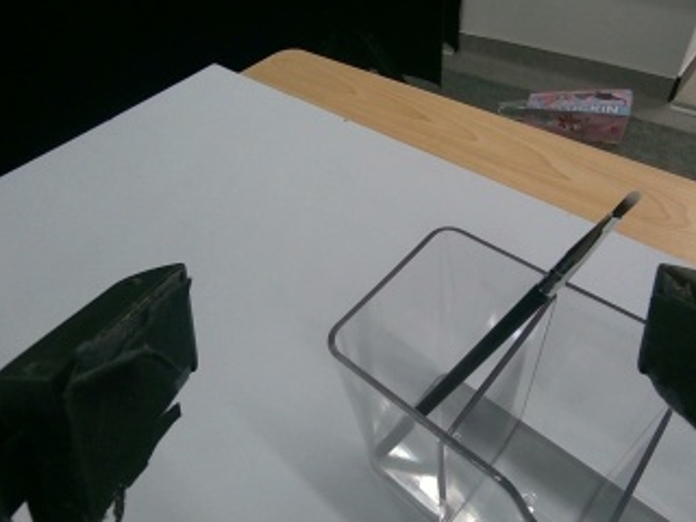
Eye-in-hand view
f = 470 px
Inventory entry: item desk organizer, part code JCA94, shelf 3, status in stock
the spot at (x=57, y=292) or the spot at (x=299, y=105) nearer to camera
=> the spot at (x=57, y=292)
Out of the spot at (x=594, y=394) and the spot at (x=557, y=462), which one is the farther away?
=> the spot at (x=557, y=462)
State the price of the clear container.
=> The photo doesn't show what the container cost, so I can't tell.
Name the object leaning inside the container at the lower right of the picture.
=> It is a paintbrush with a dark handle.
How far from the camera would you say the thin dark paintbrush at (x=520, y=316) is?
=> ~5.7 inches
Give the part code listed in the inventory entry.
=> JCA94
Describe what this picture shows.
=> A paintbrush stands in a clear divided container on a white surface with a wood-look edge, with dark gripper fingers at both sides and a colourful printed item on the floor in the background.
